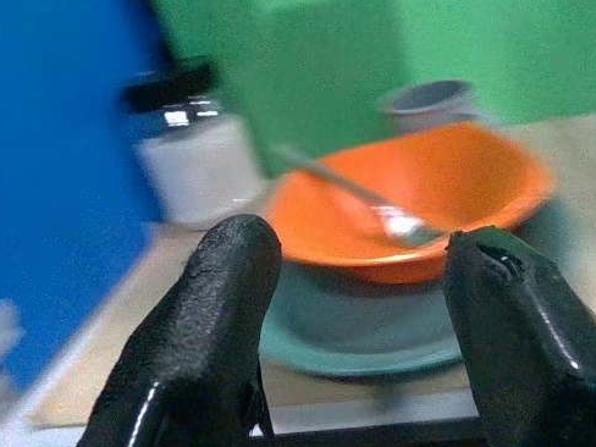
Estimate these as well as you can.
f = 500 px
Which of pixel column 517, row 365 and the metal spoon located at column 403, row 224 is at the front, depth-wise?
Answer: Pixel column 517, row 365
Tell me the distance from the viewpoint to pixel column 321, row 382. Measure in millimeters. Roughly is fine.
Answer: Approximately 285 mm
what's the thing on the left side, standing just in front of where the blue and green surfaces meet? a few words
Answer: a jar with a black lid
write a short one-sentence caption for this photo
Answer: a robot gripper reaches toward an orange bowl with a spoon in it, sitting on a teal dish.
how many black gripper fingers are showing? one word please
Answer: two
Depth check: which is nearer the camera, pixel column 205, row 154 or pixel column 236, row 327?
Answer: Pixel column 236, row 327
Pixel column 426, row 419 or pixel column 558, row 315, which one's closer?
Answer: Pixel column 558, row 315
